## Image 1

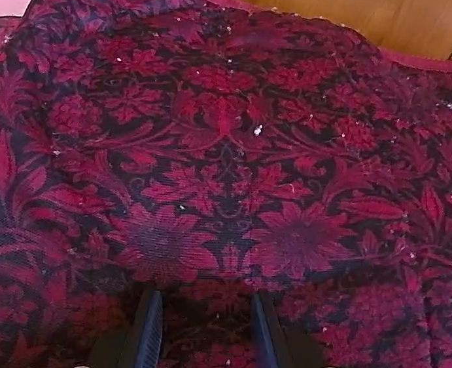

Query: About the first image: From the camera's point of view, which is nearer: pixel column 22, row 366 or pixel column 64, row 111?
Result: Going with pixel column 22, row 366.
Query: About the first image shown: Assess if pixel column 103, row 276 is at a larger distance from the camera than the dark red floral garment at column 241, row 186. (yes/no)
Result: no
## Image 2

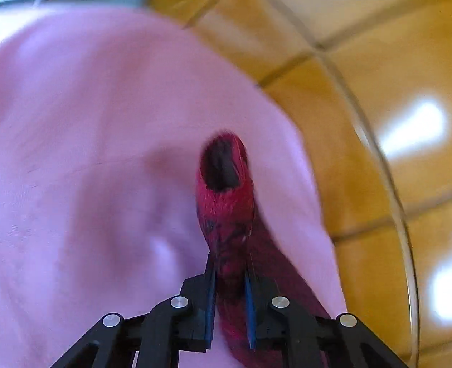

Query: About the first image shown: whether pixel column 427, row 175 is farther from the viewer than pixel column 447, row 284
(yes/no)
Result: yes
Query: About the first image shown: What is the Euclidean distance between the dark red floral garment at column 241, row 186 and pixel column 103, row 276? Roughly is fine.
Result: Looks like 55 millimeters.
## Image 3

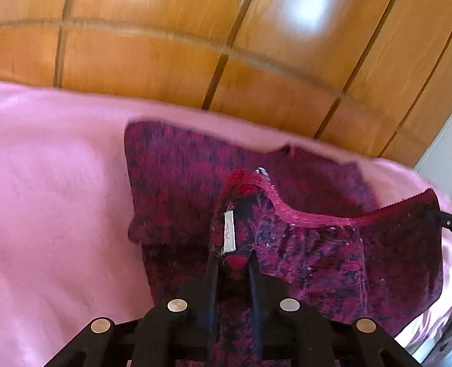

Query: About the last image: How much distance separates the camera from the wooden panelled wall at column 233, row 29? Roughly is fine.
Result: 508 millimeters.
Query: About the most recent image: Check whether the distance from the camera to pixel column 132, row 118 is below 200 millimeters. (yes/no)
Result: no
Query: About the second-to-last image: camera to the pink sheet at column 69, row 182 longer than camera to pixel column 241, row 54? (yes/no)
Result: no
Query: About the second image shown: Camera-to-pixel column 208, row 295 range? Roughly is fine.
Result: That's 80 millimeters.
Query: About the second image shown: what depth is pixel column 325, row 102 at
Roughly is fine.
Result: Maybe 403 millimeters.
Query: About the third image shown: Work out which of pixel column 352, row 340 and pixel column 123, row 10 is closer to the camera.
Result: Pixel column 352, row 340 is nearer the lens.
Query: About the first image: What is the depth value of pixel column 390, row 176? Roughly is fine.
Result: Roughly 158 millimeters.
